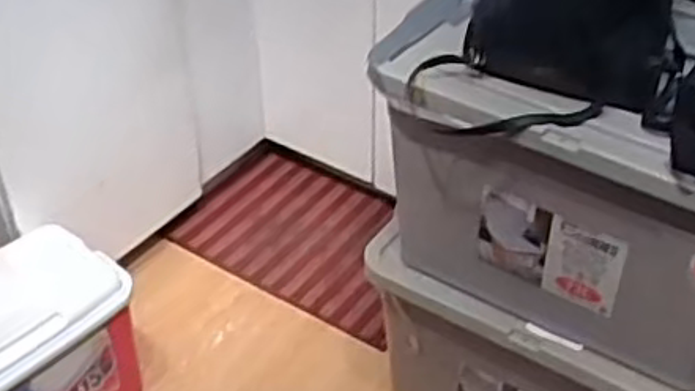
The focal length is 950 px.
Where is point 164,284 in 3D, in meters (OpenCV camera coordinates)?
(-0.386, 0.189, 2.041)

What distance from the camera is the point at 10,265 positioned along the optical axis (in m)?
1.649

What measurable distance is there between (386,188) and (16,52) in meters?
0.849

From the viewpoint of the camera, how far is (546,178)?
4.049ft

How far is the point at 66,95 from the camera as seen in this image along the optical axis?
1.887 meters

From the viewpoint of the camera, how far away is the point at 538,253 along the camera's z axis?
1347 millimetres

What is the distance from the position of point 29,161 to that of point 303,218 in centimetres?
62.8

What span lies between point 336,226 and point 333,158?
160 millimetres

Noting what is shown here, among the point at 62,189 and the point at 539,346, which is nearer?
the point at 539,346

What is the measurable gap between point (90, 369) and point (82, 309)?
126mm

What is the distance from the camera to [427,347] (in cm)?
158.8

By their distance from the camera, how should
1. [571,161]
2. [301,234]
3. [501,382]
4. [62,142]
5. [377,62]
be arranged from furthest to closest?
[301,234]
[62,142]
[501,382]
[377,62]
[571,161]

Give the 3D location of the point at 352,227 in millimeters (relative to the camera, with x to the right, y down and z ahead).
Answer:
(12, 76, 2240)

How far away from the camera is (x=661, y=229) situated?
1186 mm

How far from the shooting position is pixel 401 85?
1.283 m

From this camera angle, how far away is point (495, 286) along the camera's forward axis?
4.761 ft

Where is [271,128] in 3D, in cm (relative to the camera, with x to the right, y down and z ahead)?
(-17.2, -15.3, 219.3)

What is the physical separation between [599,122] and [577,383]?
456 mm

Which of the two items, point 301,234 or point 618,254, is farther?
point 301,234

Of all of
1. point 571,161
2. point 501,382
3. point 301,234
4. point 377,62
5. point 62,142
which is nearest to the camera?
point 571,161

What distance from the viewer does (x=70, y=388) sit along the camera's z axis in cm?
162.7

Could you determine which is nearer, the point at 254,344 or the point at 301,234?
the point at 254,344

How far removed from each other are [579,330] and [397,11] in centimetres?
83.6
